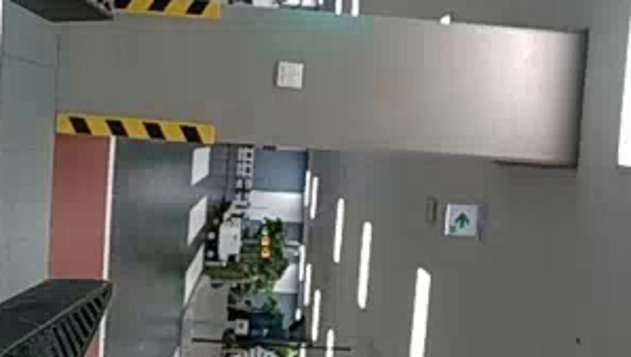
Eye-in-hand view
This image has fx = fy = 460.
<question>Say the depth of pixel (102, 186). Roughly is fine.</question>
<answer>roughly 120 inches</answer>
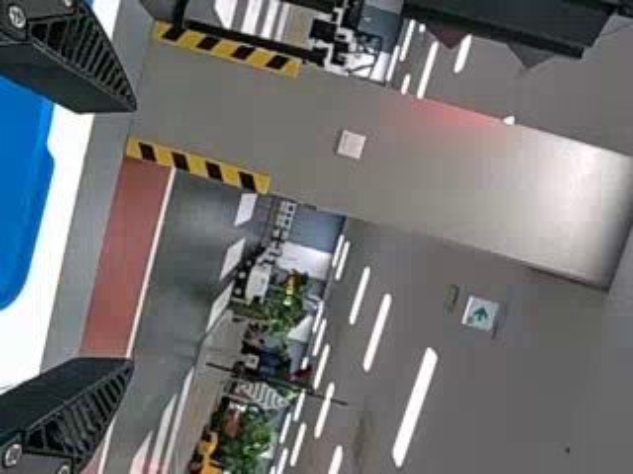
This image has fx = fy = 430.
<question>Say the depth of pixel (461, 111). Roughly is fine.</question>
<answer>roughly 89 inches</answer>
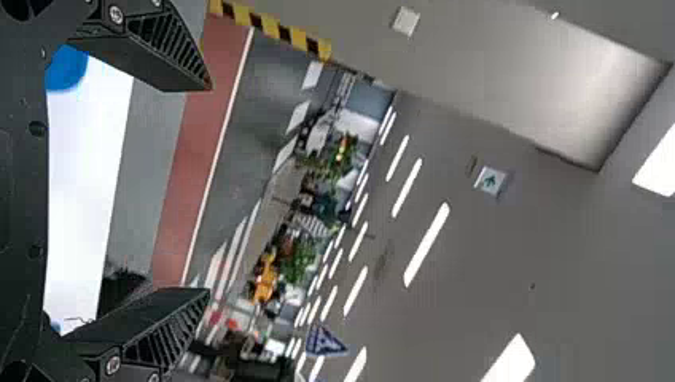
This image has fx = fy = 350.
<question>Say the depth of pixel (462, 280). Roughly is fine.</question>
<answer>roughly 134 inches</answer>
